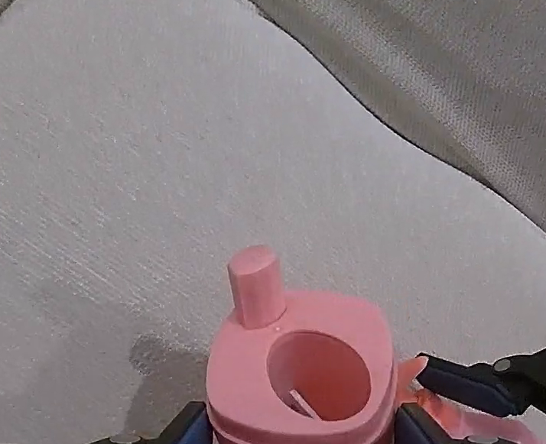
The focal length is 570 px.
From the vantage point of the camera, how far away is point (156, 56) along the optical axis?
0.286 m

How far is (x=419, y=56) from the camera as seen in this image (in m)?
0.333

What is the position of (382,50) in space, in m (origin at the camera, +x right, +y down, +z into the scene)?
(0.066, -0.107, 0.337)

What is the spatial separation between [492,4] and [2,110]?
0.269 m

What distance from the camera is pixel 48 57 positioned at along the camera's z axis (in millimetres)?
264

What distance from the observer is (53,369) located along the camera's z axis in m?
0.211

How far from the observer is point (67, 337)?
0.715 feet

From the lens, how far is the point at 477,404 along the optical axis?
21.2 centimetres

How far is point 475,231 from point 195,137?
0.176 metres

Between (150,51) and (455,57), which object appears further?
(455,57)

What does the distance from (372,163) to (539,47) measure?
0.127 metres

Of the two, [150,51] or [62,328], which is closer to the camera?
[62,328]

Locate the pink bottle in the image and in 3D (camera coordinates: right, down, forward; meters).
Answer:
[303, 420], at (0.007, 0.044, 0.121)

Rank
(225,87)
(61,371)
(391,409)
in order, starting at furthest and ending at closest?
(225,87)
(61,371)
(391,409)

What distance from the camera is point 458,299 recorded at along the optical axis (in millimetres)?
304

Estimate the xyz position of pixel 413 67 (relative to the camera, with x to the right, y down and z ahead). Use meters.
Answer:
(0.085, -0.097, 0.339)

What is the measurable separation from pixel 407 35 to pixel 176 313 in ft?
0.703

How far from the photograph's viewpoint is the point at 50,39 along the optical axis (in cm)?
26.9
